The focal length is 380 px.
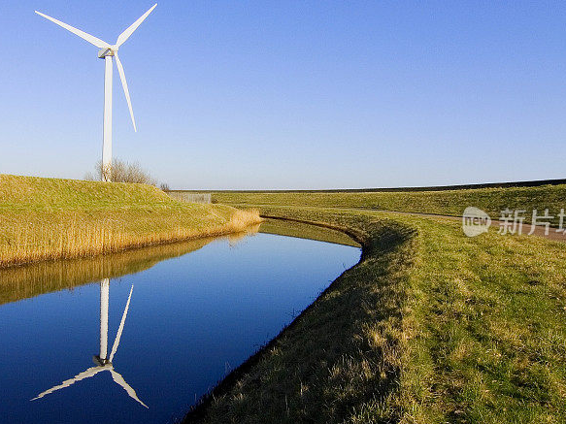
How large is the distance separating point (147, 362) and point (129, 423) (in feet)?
11.2

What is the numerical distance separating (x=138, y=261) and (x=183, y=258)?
360cm

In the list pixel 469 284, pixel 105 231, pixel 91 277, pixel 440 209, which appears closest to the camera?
pixel 469 284

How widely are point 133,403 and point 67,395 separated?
1.96 metres

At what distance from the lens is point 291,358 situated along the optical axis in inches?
386

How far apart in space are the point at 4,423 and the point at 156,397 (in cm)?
339

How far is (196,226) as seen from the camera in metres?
48.1

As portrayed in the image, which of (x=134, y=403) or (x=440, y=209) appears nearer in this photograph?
(x=134, y=403)

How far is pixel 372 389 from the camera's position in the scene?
6292 mm

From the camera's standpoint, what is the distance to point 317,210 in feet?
232

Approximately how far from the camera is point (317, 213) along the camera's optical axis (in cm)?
6411

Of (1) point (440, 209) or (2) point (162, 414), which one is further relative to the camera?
(1) point (440, 209)

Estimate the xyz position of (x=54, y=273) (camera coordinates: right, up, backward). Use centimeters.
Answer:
(-1461, -396, -2477)

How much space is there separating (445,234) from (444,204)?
124ft

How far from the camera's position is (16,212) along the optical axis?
3265 centimetres

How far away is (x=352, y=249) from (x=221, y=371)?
24924 mm

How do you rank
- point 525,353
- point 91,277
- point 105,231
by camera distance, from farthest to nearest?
1. point 105,231
2. point 91,277
3. point 525,353

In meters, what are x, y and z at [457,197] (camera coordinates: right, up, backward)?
(27.57, 2.21, -60.08)

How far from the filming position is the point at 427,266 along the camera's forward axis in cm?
1471

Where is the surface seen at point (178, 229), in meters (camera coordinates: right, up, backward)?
(-11.74, -2.03, -43.26)

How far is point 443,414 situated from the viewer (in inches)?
216

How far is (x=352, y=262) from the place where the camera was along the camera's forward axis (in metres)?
28.5
